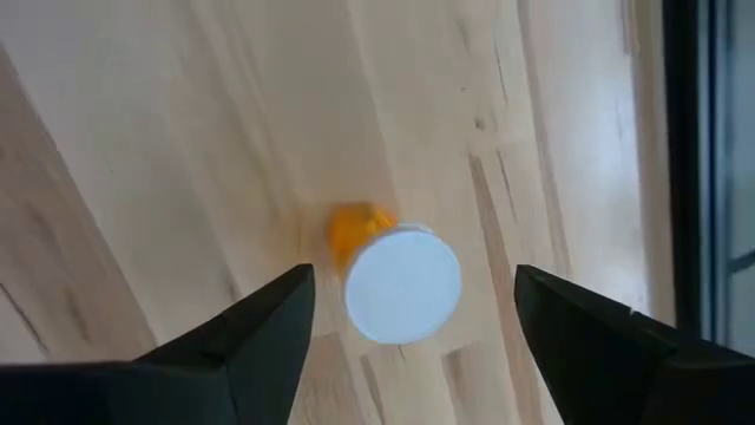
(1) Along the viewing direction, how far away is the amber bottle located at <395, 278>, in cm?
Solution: 13.8 cm, roughly.
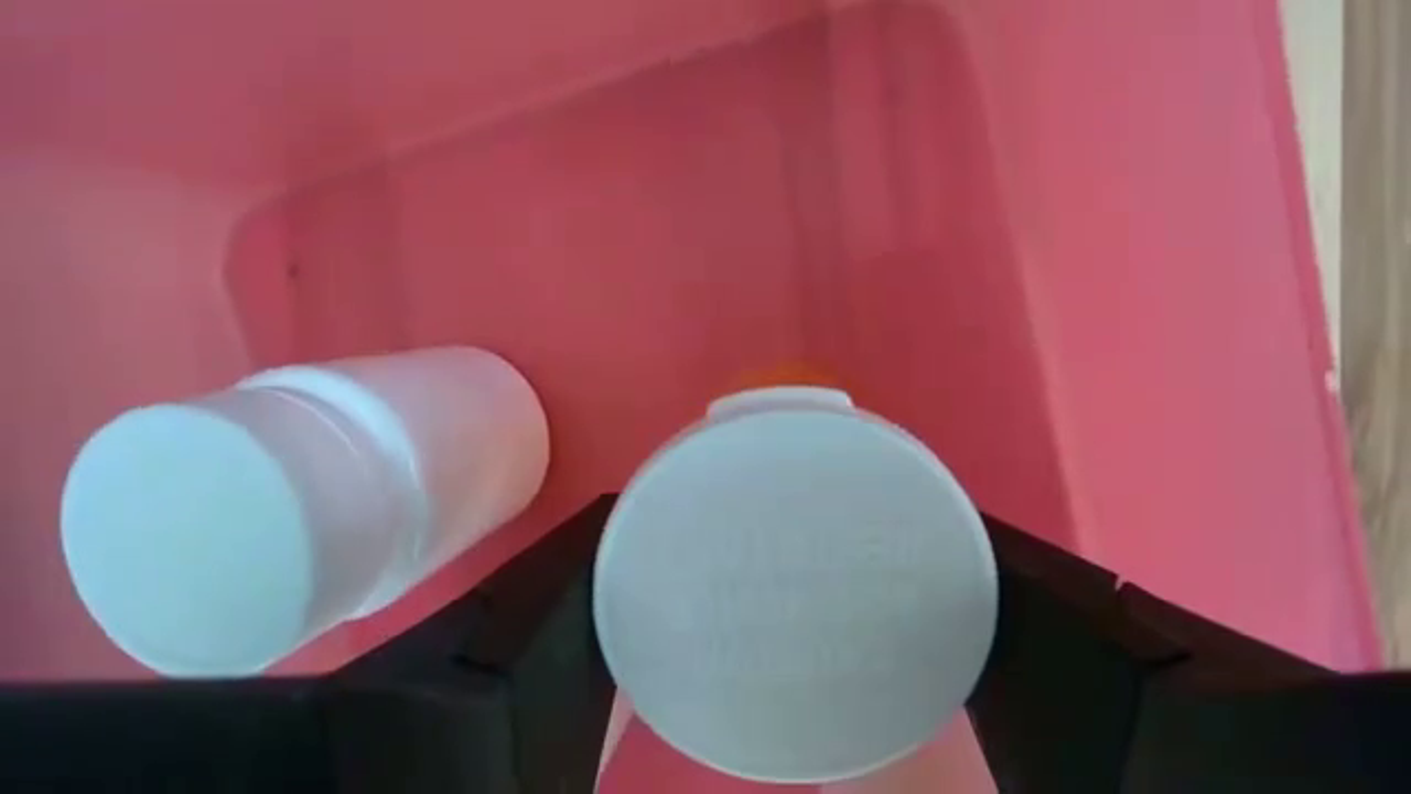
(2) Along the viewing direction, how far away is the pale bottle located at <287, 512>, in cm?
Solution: 8.4 cm, roughly.
